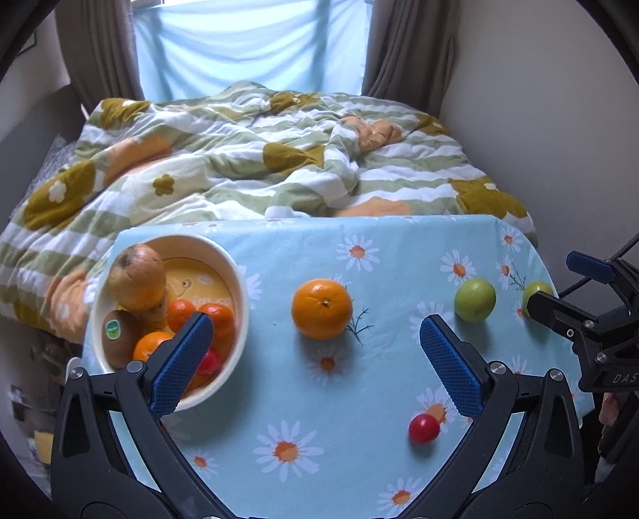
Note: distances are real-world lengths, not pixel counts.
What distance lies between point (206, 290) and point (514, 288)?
427 mm

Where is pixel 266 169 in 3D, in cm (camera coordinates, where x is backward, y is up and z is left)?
(-64.9, 20.6, 14.3)

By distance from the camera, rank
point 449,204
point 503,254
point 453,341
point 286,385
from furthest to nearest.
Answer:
1. point 449,204
2. point 503,254
3. point 286,385
4. point 453,341

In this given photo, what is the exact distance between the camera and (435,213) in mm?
552

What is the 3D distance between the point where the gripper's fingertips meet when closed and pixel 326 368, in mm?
126

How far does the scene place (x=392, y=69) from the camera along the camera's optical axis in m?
1.021

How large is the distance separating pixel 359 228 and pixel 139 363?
0.298 metres

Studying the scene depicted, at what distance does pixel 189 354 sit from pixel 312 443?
0.568 feet

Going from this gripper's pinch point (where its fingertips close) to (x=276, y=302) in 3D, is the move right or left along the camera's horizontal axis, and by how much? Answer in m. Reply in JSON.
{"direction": "left", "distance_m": 0.045}

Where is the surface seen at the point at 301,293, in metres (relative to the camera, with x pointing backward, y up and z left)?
(-0.223, -0.046, 0.015)

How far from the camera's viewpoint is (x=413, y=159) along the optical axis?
774 mm

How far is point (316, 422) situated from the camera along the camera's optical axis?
187 millimetres

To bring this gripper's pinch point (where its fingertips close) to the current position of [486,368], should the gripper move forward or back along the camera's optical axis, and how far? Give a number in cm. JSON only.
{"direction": "back", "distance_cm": 6.7}

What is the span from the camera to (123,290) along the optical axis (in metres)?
0.182

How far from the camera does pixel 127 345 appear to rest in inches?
6.92

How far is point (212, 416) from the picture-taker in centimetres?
17.9

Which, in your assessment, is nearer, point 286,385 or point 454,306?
point 286,385

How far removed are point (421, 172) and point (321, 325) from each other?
68.7cm

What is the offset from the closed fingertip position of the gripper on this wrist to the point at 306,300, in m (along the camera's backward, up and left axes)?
(-0.085, -0.015, 0.010)

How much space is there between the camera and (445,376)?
80mm

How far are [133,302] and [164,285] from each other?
4.3 centimetres

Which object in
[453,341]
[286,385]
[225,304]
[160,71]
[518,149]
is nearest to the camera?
[453,341]

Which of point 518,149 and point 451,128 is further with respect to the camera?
point 451,128

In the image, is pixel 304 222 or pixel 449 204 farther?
pixel 449 204

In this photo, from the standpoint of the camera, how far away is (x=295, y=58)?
107.6 cm

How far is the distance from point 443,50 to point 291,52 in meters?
0.818

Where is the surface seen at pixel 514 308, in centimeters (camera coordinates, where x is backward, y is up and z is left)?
(-26.4, -9.4, -28.5)
